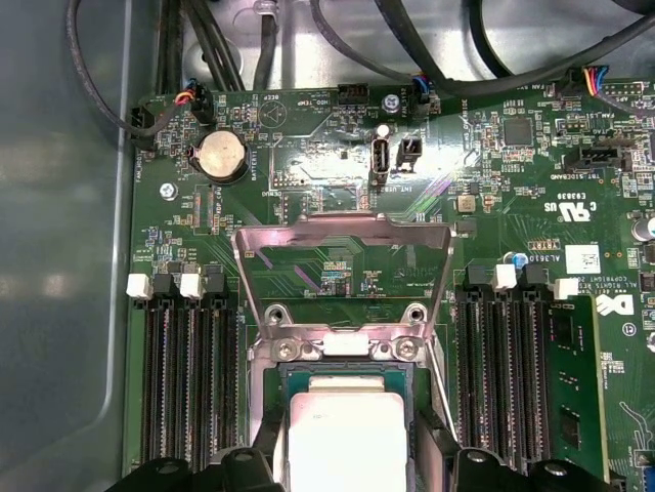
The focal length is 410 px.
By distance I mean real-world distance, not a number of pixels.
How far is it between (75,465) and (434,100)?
193 mm

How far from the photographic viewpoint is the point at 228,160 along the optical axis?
0.166 metres

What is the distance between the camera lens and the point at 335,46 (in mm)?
190

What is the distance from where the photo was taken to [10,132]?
0.112 meters

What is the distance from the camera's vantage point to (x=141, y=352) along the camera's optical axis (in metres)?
0.163

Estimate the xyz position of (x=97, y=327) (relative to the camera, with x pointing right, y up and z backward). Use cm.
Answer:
(-8.7, -2.9, -15.2)

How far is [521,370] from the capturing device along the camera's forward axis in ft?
0.504

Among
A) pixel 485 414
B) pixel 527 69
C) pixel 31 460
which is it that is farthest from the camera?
pixel 527 69

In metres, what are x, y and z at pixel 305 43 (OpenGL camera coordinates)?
(-0.011, 0.098, -0.191)

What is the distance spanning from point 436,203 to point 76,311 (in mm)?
141

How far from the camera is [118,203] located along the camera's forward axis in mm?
165

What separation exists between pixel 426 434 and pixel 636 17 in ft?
0.667

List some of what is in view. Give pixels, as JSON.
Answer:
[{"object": "cpu cover", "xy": [343, 229]}]

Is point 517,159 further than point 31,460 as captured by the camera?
Yes

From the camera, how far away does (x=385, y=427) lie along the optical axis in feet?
0.467

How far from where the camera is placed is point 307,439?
0.460ft

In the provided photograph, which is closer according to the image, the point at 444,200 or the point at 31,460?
the point at 31,460

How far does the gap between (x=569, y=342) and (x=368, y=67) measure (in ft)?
0.463
